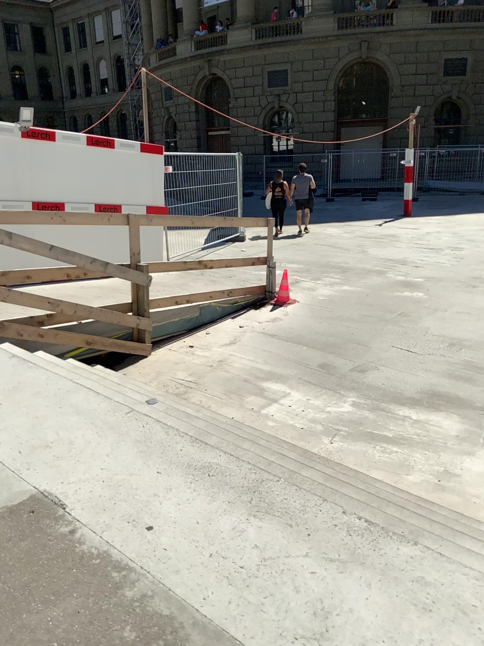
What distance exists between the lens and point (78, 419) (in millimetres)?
2844

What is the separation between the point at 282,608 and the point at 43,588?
79cm

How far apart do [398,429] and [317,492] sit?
1.95 meters

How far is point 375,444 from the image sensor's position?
13.5ft

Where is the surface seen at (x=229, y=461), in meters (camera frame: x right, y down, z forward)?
(-0.06, 0.63, 2.40)

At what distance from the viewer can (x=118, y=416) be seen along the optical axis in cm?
285

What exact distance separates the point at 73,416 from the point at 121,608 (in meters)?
1.37

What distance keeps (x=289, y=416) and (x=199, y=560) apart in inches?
116

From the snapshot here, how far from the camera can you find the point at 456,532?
7.13ft

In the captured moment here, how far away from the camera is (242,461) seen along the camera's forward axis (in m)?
2.42

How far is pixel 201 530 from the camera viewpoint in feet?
6.53

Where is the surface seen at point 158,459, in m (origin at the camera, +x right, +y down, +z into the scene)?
(-0.38, 0.63, 2.43)

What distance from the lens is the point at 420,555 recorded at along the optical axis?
183 centimetres

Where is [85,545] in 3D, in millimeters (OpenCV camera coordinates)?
(-571, 812, 1948)

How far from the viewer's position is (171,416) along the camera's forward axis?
9.63 feet

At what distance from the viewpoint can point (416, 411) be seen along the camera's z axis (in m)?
4.55

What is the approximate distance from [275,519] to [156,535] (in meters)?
0.44
